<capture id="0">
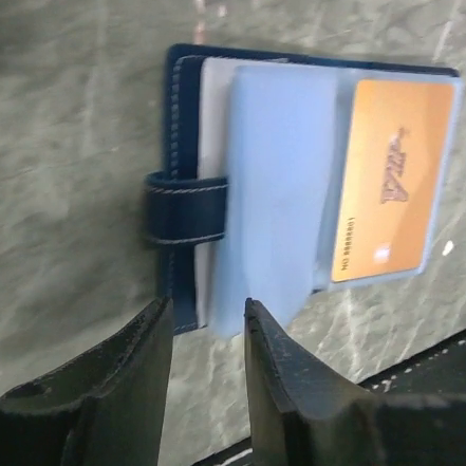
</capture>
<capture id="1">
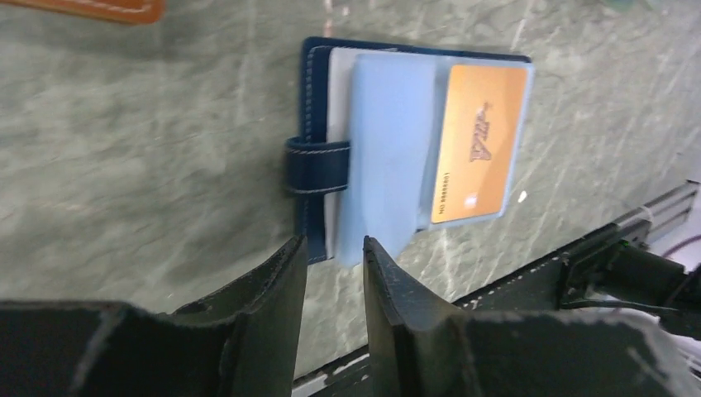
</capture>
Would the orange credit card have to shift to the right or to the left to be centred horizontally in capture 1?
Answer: left
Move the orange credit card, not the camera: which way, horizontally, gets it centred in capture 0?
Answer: left
